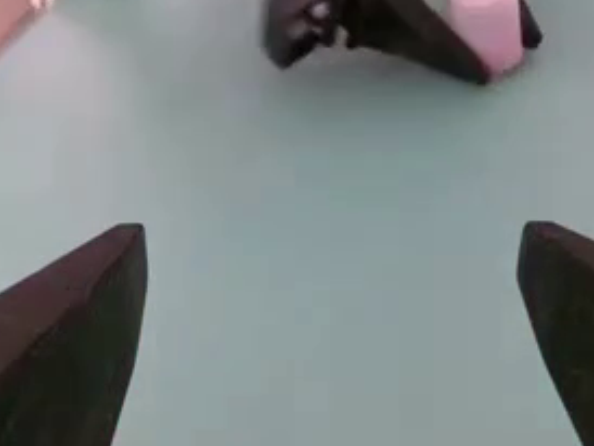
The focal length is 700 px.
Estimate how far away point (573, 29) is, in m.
0.385
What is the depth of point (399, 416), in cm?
21.7
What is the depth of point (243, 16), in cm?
46.1
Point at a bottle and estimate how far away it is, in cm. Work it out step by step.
Position in the image: (482, 5)
Opposite edges: (449, 14), (522, 6)
Span in the image = √((522 - 449)² + (14 - 6)²) = 73 px
Physical span ≈ 3.6 cm
Depth = focal length · physical span / span in the image = 700 · 3.6 / 73 = 34.5 cm
